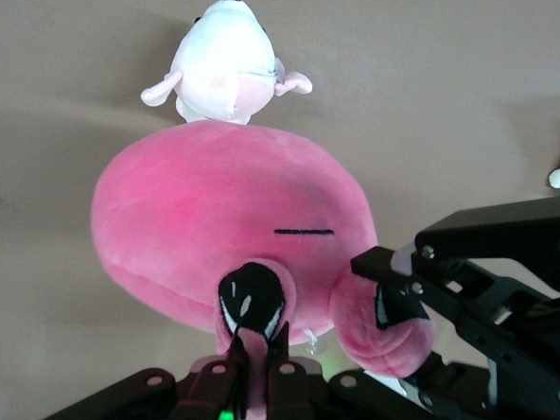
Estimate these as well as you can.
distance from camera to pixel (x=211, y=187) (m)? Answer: approx. 0.184 m
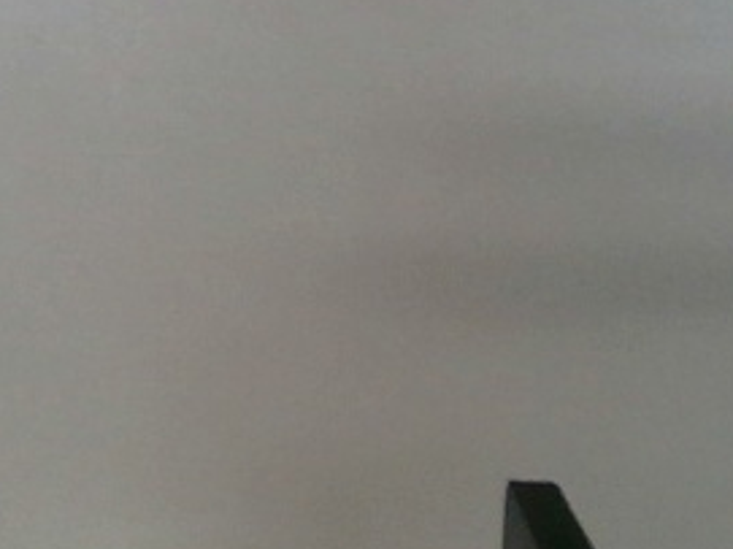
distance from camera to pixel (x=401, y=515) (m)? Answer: approx. 0.675 m
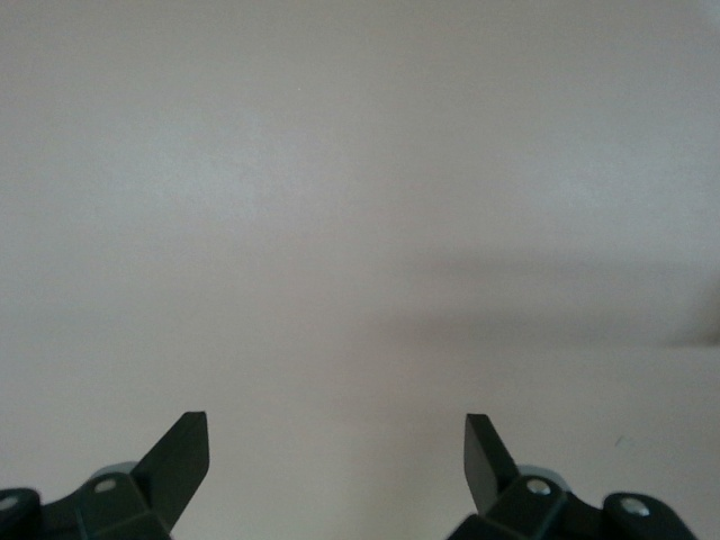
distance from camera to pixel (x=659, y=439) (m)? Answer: approx. 0.644 m
